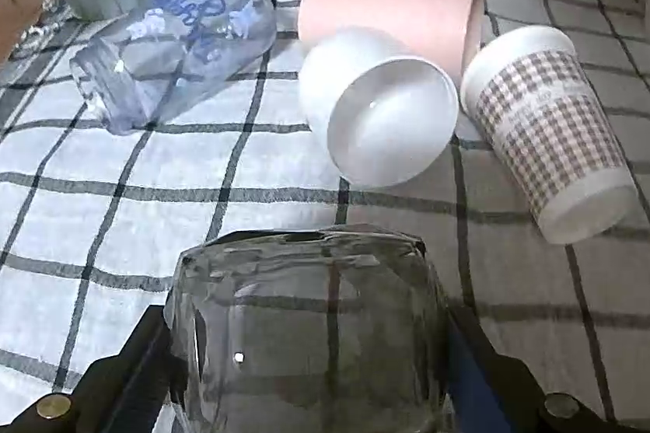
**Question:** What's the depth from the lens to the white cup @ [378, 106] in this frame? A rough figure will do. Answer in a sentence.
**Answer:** The camera is 207 millimeters from the white cup @ [378, 106].

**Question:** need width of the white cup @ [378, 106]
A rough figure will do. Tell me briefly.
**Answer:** Around 63 millimeters, I'd say.

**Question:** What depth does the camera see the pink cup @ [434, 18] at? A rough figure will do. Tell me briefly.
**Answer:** About 238 millimeters from the camera.

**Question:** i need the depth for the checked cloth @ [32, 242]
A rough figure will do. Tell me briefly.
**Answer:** Approximately 227 millimeters.

